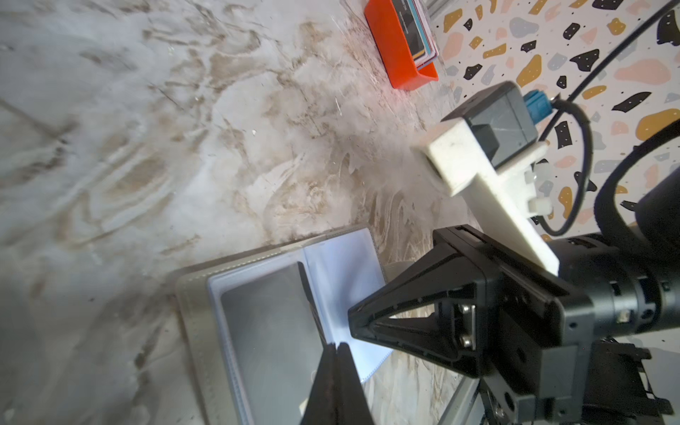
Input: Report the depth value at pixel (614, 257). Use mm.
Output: 132 millimetres
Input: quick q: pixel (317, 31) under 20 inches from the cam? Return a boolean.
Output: true
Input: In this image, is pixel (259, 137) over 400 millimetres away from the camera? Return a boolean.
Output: false
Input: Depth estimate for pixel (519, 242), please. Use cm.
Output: 12.5 centimetres
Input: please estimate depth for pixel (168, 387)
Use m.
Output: 0.104 metres
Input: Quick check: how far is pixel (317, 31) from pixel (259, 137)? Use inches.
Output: 6.2 inches
